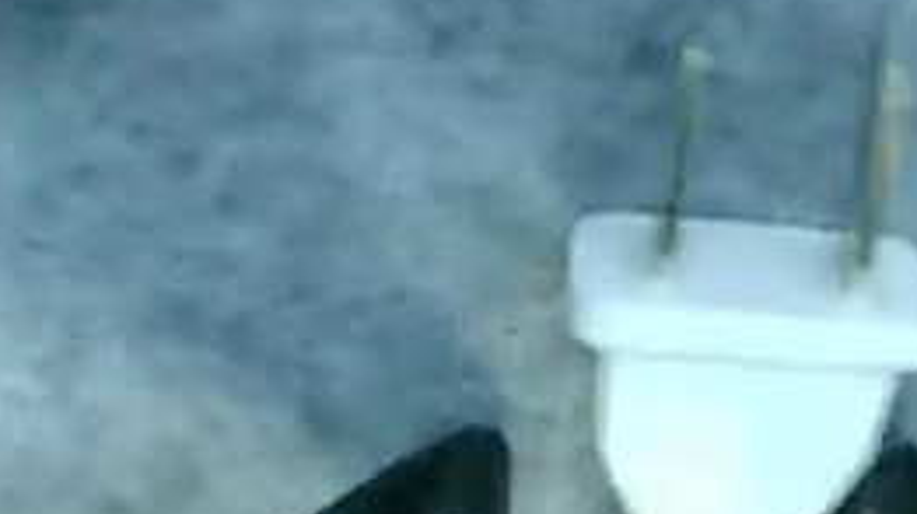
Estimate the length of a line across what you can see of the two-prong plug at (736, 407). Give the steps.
True span: about 2.0 cm
Endpoints: (598, 426), (896, 387)
Apparent span = sqrt((896 - 598)^2 + (426 - 387)^2) = 301 px
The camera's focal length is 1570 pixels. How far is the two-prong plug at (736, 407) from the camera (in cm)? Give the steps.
Distance = focal length * true span / apparent span = 1570 * 2.0 / 301 = 10.4 cm
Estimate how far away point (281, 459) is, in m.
0.119
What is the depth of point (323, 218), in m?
0.109
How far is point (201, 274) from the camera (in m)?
0.112
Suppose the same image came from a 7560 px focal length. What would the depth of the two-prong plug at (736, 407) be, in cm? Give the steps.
Distance = focal length * true span / apparent span = 7560 * 2.0 / 301 = 50.2 cm
